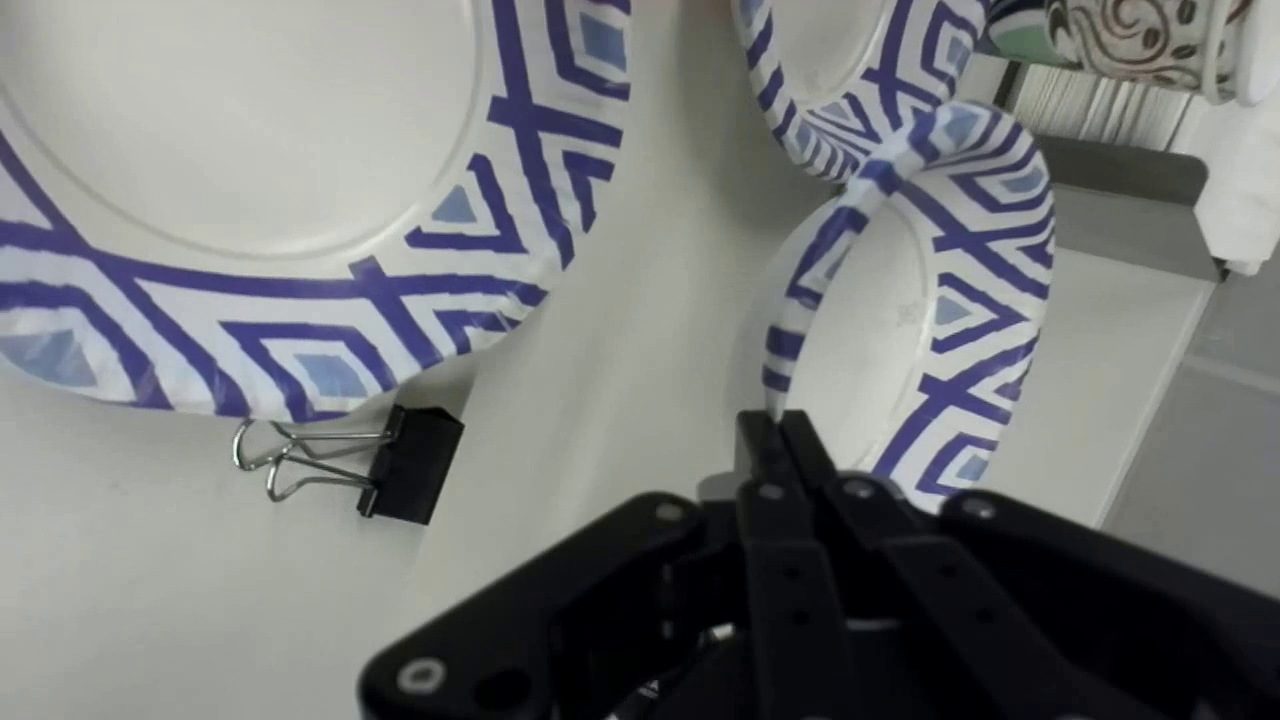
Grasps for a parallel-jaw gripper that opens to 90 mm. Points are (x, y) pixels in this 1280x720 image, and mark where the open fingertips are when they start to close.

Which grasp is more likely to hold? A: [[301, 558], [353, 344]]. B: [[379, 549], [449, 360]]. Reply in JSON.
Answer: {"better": "B", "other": "blocked"}

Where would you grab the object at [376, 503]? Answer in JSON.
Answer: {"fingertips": [[281, 491], [470, 440]]}

